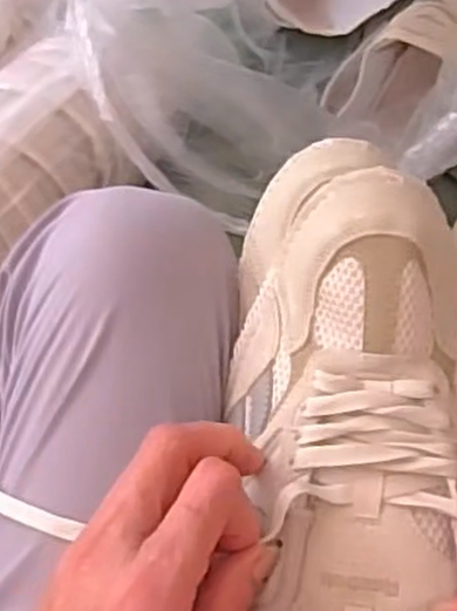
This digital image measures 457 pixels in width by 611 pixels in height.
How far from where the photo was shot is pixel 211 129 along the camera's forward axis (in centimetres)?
66.5

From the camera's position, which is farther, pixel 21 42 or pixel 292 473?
pixel 21 42

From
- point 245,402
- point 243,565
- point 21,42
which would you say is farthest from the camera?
point 21,42

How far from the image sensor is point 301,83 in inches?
29.36

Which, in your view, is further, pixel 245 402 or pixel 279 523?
pixel 245 402

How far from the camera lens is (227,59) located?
0.638 meters

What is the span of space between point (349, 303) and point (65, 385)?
13.3 cm

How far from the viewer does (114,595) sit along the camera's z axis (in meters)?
0.288

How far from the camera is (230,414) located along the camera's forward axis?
0.391 metres

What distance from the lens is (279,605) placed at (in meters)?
0.336

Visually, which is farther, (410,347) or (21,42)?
(21,42)

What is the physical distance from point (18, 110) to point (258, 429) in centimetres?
39.2

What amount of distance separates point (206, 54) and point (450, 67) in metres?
0.194

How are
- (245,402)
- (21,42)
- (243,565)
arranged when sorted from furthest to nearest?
(21,42)
(245,402)
(243,565)

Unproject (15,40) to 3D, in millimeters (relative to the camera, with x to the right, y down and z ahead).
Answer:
(-193, -241, 754)

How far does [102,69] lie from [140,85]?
0.098 feet

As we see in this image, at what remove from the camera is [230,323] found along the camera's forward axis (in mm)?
404

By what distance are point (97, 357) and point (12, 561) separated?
96mm

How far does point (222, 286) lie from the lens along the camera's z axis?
405mm

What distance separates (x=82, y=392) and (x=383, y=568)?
0.147m

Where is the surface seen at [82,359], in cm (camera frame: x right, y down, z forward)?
(-6.5, 2.4, 38.0)

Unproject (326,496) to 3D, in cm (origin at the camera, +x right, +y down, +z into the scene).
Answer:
(3.9, 7.6, 34.3)

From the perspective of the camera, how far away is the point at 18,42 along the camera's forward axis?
75.5 cm
